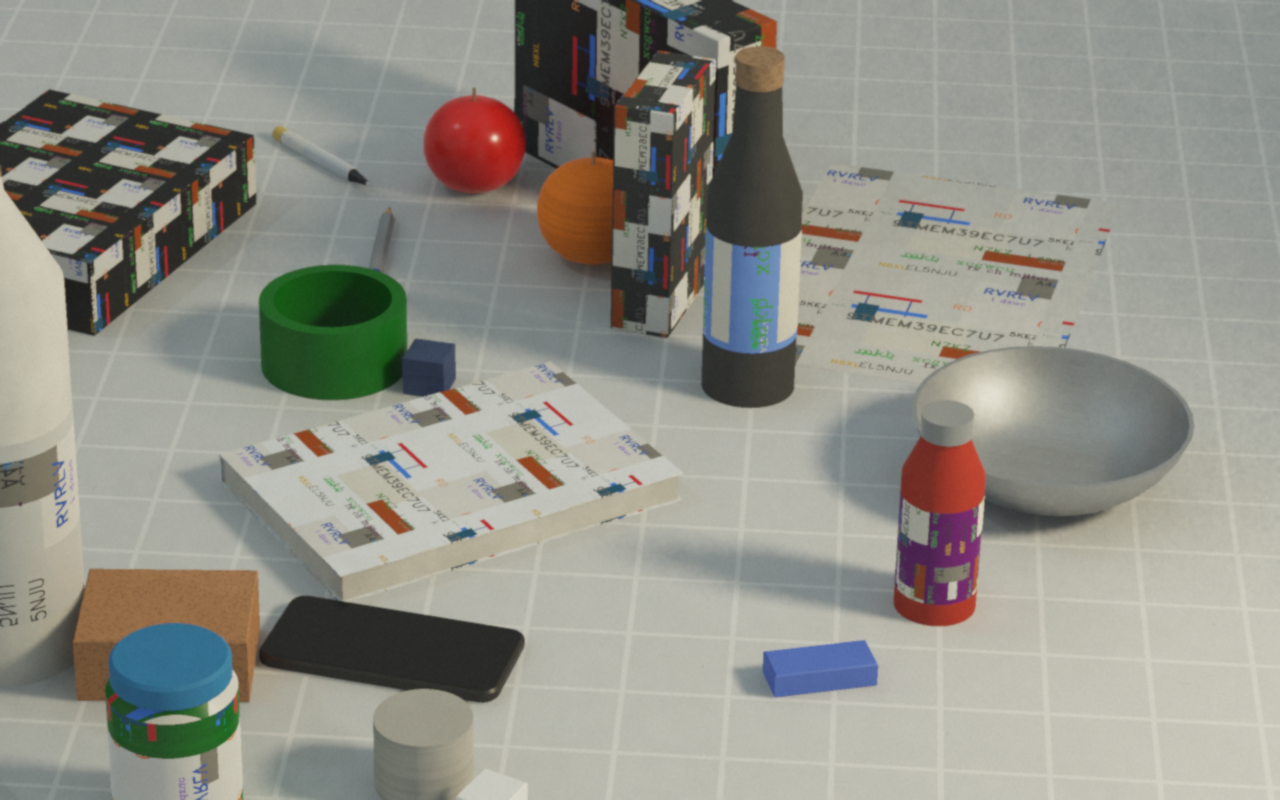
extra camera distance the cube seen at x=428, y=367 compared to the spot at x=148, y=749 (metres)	0.4
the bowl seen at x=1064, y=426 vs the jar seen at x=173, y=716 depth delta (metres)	0.4
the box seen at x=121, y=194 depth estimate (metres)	2.5
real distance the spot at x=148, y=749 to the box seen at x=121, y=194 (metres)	0.7
